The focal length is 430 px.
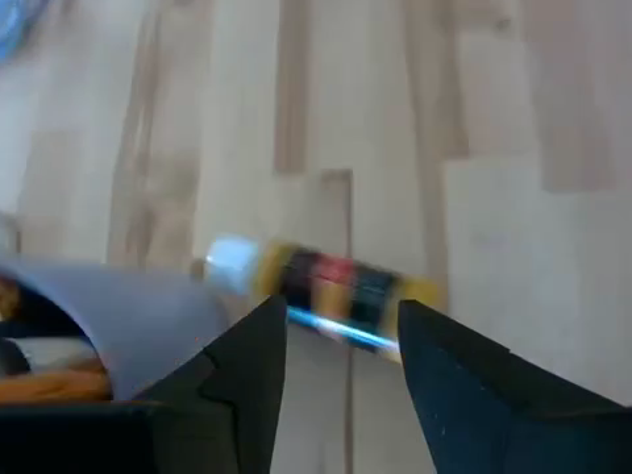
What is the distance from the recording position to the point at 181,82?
10.41 inches

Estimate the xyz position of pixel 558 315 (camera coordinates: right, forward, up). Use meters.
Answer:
(0.101, 0.179, -0.033)

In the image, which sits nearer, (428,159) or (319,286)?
(319,286)

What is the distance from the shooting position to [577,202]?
0.19 m

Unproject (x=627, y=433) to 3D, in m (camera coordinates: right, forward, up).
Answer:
(0.029, 0.040, -0.018)

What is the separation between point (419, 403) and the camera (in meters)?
0.09

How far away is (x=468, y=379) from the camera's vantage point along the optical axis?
0.228 ft

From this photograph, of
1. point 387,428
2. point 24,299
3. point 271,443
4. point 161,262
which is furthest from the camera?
point 161,262

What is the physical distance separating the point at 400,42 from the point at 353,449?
20.6cm

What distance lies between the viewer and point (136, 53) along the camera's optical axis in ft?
0.92

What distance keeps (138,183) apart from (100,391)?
0.15 m

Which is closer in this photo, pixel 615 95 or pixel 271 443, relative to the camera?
pixel 271 443

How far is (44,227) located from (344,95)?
0.20 metres

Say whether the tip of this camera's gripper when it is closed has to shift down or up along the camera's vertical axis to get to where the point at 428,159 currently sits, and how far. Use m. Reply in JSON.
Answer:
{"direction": "up", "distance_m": 0.058}

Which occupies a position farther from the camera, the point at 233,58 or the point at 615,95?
the point at 233,58

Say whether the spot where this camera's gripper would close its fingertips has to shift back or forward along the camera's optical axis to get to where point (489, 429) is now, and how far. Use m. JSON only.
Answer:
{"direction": "back", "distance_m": 0.046}

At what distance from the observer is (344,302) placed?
17.1 cm

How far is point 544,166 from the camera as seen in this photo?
19.7 centimetres

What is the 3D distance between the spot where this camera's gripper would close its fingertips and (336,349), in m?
0.09

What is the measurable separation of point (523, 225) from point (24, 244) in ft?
0.94

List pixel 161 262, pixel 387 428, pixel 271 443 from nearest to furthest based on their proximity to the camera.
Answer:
pixel 271 443, pixel 387 428, pixel 161 262

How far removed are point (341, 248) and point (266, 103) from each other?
0.321 ft

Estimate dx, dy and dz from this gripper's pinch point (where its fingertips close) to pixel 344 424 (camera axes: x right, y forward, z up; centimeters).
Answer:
(0.5, 7.8, -6.3)

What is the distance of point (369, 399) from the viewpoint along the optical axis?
0.617 ft

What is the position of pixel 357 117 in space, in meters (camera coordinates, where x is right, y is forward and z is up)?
(0.022, 0.227, 0.063)

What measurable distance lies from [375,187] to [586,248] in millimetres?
95

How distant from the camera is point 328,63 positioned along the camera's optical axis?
24.1 centimetres
